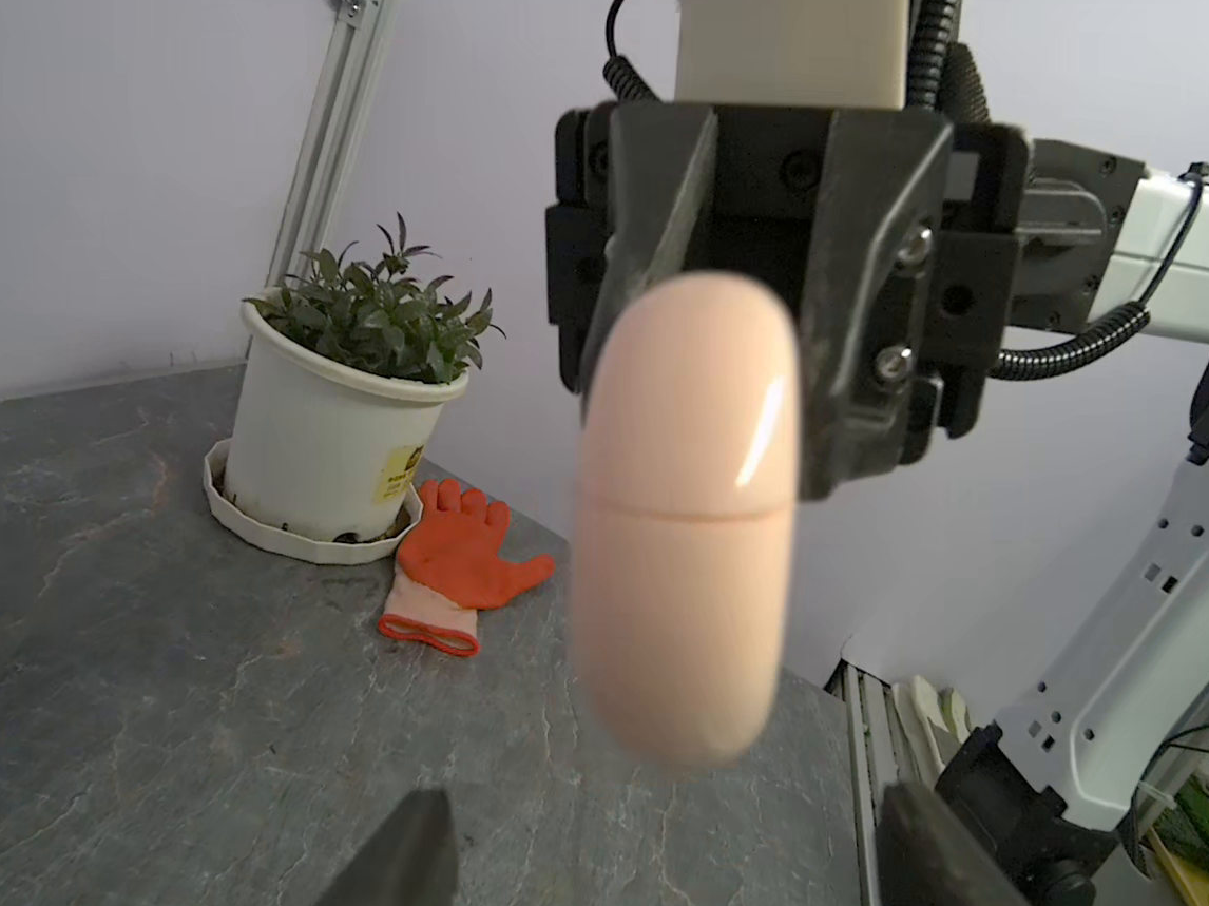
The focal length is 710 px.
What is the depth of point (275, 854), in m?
0.333
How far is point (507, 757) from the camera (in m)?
0.447
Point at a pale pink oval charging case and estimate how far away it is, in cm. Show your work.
Location: (692, 427)
Edge pixels: (577, 511), (791, 526)
Size in pixels = √((791 - 577)² + (526 - 511)²) = 215 px
True size ≈ 1.8 cm
Distance = focal length · true size / size in pixels = 710 · 1.8 / 215 = 5.9 cm
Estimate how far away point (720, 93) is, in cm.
14.6
